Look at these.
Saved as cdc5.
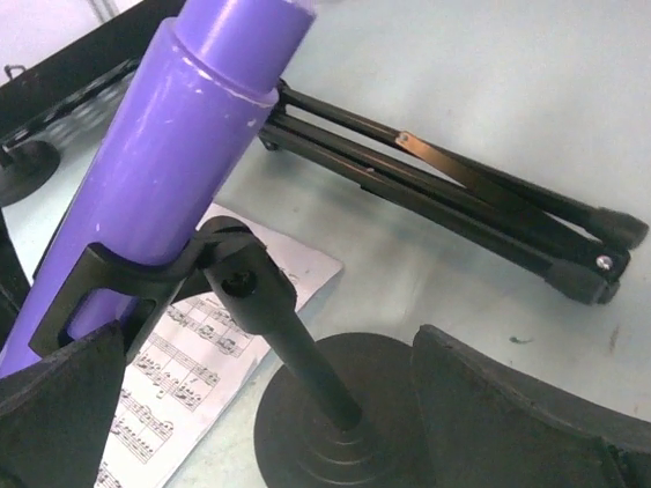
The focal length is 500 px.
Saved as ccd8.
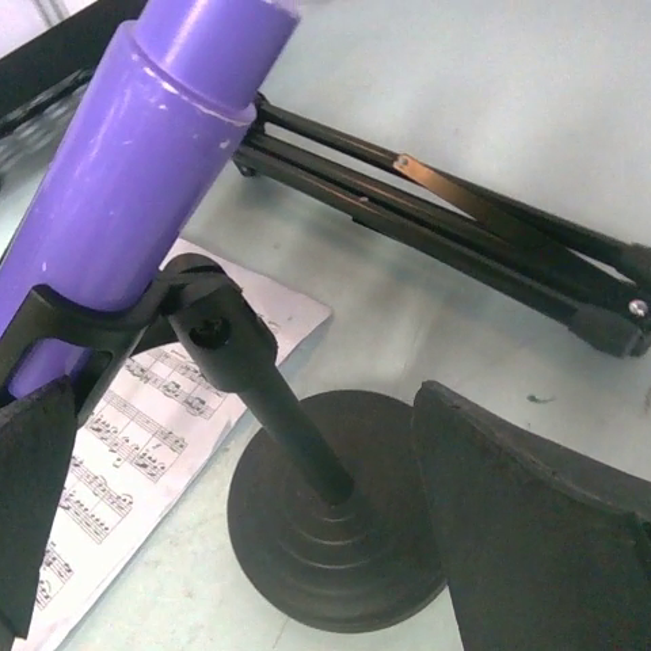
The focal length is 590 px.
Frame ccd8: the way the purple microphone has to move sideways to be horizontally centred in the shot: right.
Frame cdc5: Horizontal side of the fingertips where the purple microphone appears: left
